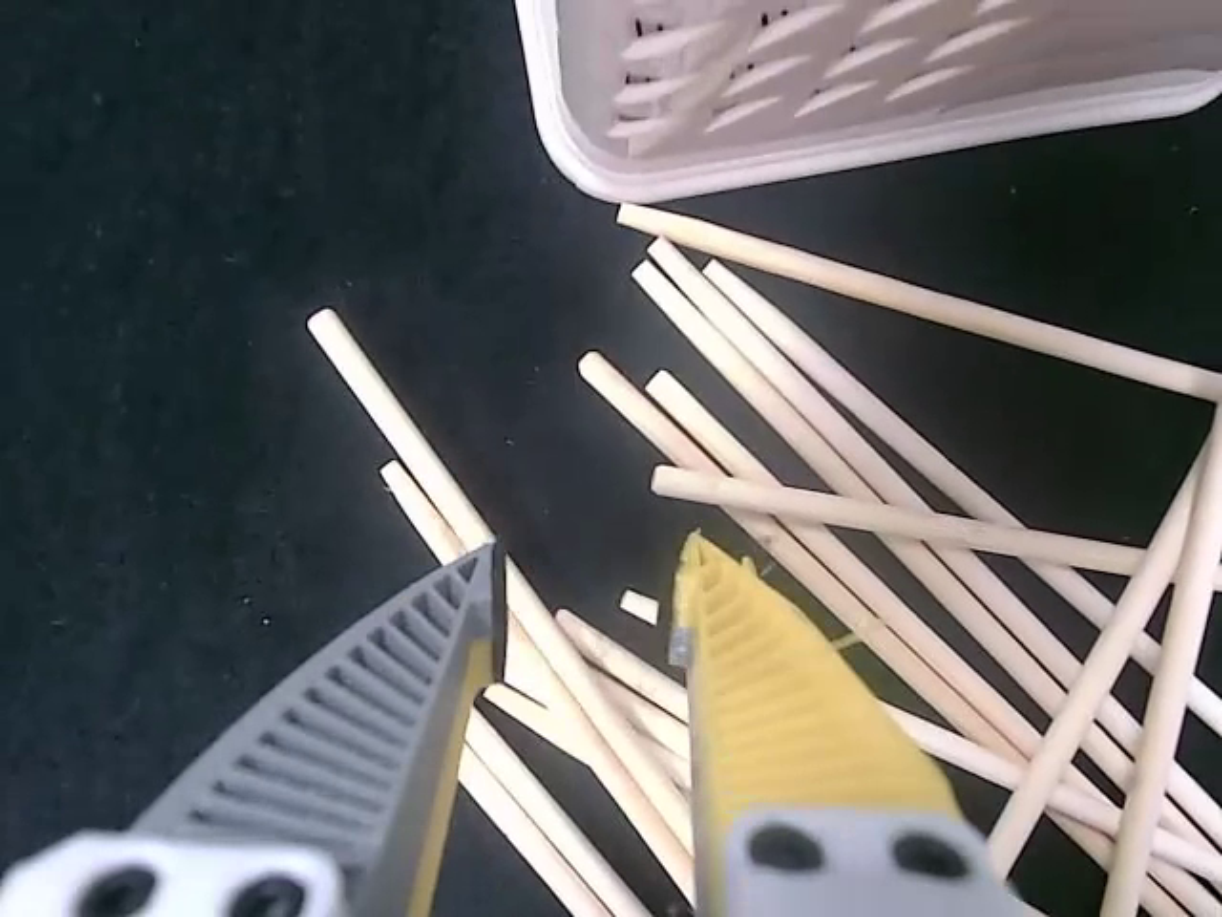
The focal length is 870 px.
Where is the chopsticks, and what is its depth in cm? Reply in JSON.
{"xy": [860, 518], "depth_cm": 17.3}
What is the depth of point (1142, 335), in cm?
17.8
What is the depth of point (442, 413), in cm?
17.7
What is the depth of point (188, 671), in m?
0.176
